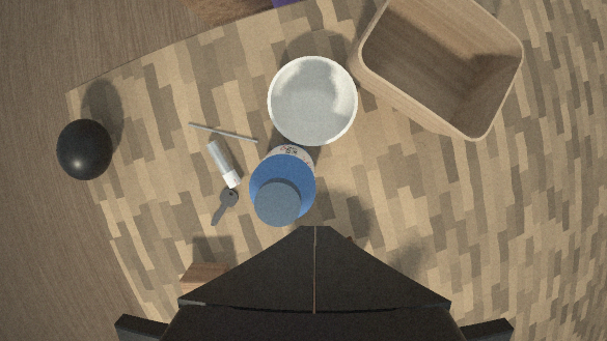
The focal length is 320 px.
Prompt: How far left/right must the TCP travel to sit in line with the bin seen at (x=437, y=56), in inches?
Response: 5.0 right

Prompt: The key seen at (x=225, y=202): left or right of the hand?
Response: left

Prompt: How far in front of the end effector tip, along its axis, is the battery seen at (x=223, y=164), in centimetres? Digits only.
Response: 17.1

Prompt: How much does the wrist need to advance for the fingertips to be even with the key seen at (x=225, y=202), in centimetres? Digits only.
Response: 18.1

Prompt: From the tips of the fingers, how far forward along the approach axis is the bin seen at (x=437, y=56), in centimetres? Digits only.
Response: 18.8

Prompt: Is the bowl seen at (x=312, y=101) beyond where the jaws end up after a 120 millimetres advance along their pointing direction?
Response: Yes.

